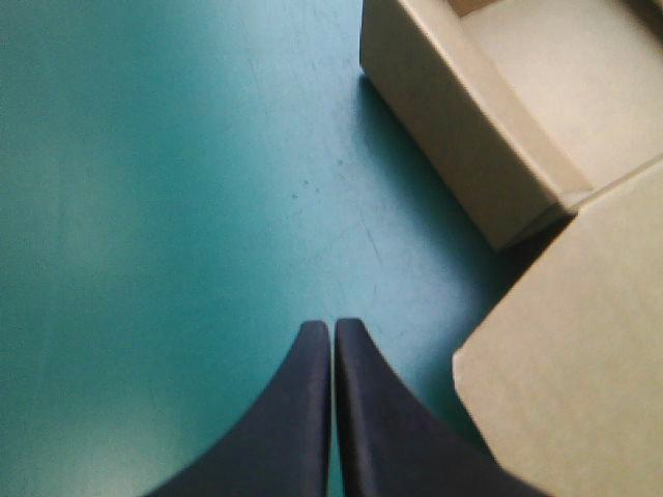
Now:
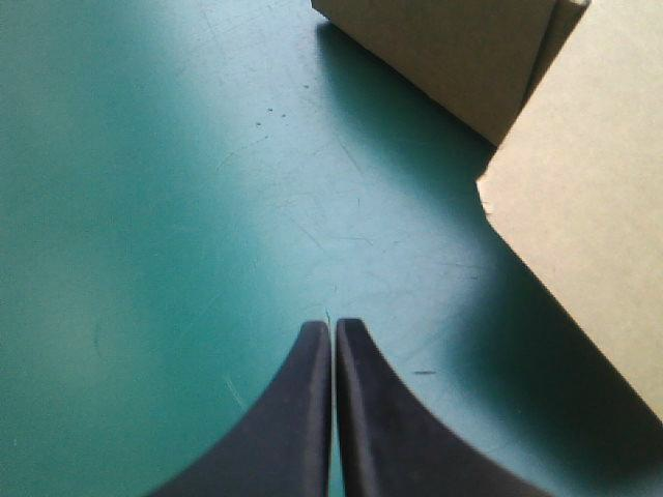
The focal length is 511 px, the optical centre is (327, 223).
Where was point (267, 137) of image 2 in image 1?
[302, 212]
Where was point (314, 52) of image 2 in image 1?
[351, 127]
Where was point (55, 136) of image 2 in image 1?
[114, 182]
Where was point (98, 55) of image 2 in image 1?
[152, 97]
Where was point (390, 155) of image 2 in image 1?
[406, 247]
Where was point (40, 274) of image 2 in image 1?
[106, 322]
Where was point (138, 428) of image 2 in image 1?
hidden
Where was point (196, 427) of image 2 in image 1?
hidden
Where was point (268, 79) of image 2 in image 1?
[306, 149]
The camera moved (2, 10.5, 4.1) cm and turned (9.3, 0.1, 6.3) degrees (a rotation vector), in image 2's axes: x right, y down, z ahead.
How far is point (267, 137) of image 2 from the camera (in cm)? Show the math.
In image 1: (302, 212)
Lens distortion: small
Without the rotation = (302, 212) rotated by (-9.3, -0.1, -6.3) degrees = (304, 298)
Shift in y = 298 - 137 = 161 px
Pixels from centre = 298 - 223 = 75 px
Depth = (focal length * move down - pixels from centre * move ahead) / shift = (511 * 10.5 - 75 * 4.1) / 161 = (5365.5 - 307.5) / 161 = 5058 / 161 = 31.4 cm
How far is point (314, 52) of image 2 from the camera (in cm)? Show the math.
In image 1: (351, 127)
Lens distortion: small
Without the rotation = (351, 127) rotated by (-9.3, -0.1, -6.3) degrees = (344, 209)
Shift in y = 209 - 52 = 157 px
Pixels from centre = 209 - 223 = -14 px
Depth = (focal length * move down - pixels from centre * move ahead) / shift = (511 * 10.5 - (-14) * 4.1) / 157 = (5365.5 - (-57.4)) / 157 = 5422.9 / 157 = 34.5 cm
